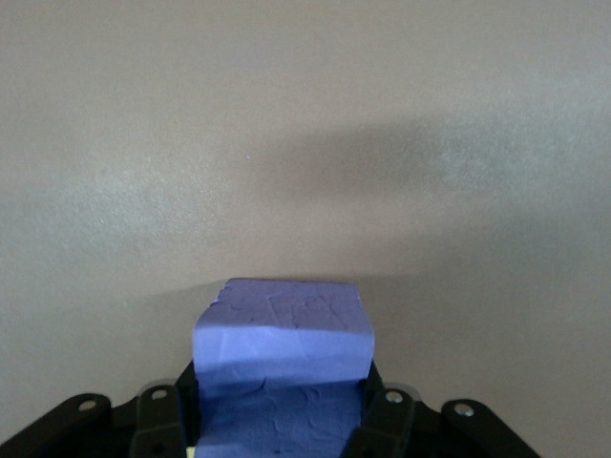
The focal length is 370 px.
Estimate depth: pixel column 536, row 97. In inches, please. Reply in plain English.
About 6.6 in from the camera.
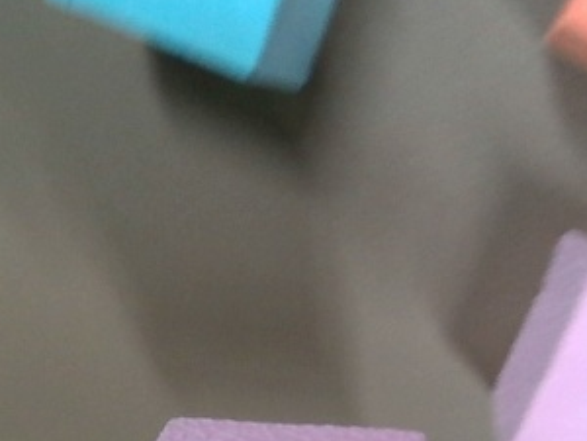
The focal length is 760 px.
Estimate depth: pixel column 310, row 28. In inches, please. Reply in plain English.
About 8.8 in from the camera.
